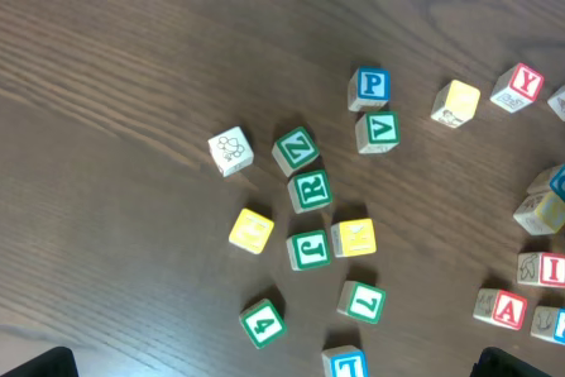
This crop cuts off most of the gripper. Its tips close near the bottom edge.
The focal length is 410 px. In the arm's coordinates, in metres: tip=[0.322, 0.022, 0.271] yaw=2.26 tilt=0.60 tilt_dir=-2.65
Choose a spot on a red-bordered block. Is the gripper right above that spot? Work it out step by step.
Red-bordered block: at (554, 266)
Where the gripper would land: (227, 304)
Offset right in the picture ≈ 0.300 m
Offset up in the picture ≈ 0.038 m
Picture right, in the arm's axes = (cos(yaw), sin(yaw)) = (cos(2.26), sin(2.26)) = (-0.636, 0.772)
Picture up, in the arm's axes = (-sin(yaw), cos(yaw)) = (-0.772, -0.636)
Move = offset right * picture right + offset up * picture up = 0.300 * (-0.636, 0.772) + 0.038 * (-0.772, -0.636) = (-0.220, 0.207) m
Target = tip + move = (0.322, 0.022) + (-0.220, 0.207) = (0.102, 0.229) m
Distance to move = sqrt((-0.220)^2 + 0.207^2) = 0.302 m
Lined up (within 0.02 m)? 0.302 >= 0.02, so no
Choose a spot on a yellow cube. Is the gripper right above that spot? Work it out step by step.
Yellow cube: at (253, 227)
Where the gripper would land: (227, 304)
Offset right in the picture ≈ 0.019 m
Offset up in the picture ≈ 0.067 m
Picture right, in the arm's axes = (cos(yaw), sin(yaw)) = (cos(2.26), sin(2.26)) = (-0.636, 0.772)
Picture up, in the arm's axes = (-sin(yaw), cos(yaw)) = (-0.772, -0.636)
Move = offset right * picture right + offset up * picture up = 0.019 * (-0.636, 0.772) + 0.067 * (-0.772, -0.636) = (-0.064, -0.028) m
Target = tip + move = (0.322, 0.022) + (-0.064, -0.028) = (0.258, -0.006) m
Distance to move = sqrt((-0.064)^2 + (-0.028)^2) = 0.070 m
Lined up (within 0.02 m)? 0.070 >= 0.02, so no
